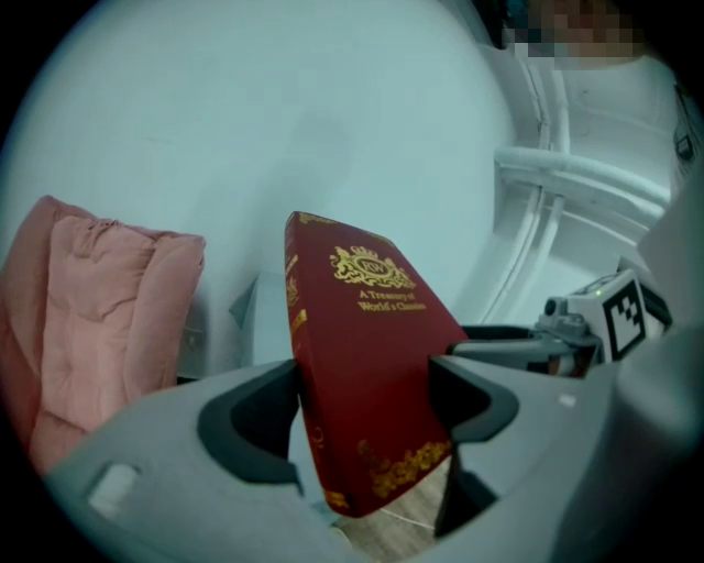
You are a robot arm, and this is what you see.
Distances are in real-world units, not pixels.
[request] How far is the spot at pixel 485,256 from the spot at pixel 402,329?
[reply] 172.7 centimeters
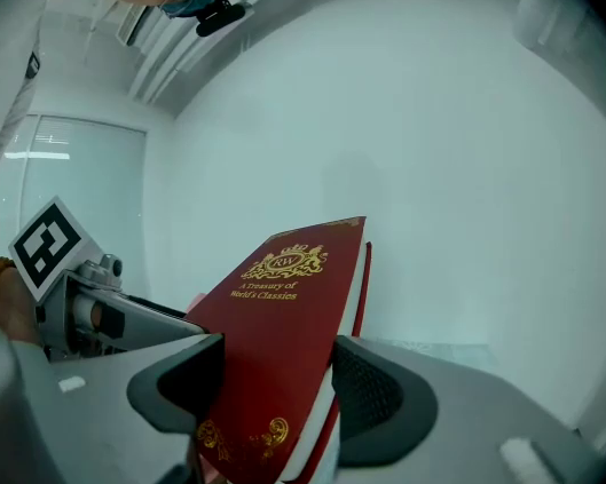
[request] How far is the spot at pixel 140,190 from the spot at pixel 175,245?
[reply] 68.1 centimeters
